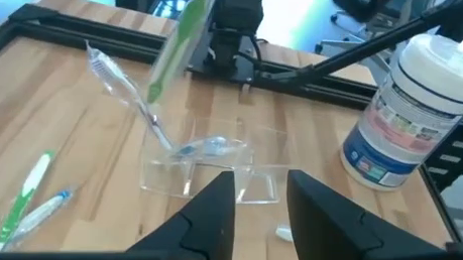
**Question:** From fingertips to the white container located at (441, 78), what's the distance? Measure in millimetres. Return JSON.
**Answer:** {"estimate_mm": 349}

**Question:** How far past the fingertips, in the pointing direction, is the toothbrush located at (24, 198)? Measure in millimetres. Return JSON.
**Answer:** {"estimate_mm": 198}

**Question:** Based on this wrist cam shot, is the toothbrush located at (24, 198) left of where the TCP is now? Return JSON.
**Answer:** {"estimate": true}

